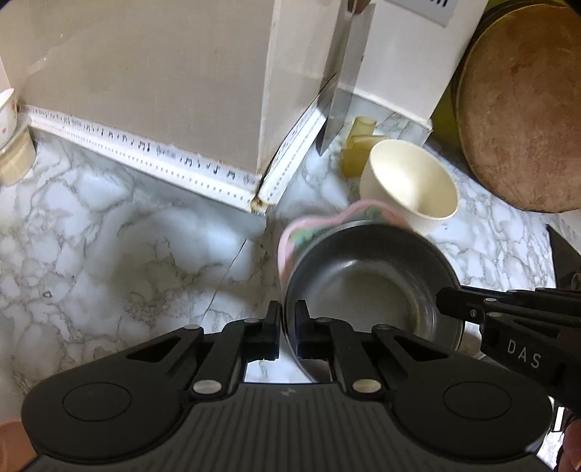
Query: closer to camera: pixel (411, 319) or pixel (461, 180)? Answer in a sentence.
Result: Pixel (411, 319) is closer.
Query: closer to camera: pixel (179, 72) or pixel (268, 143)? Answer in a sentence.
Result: Pixel (179, 72) is closer.
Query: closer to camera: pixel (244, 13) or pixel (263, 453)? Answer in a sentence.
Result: Pixel (263, 453) is closer.
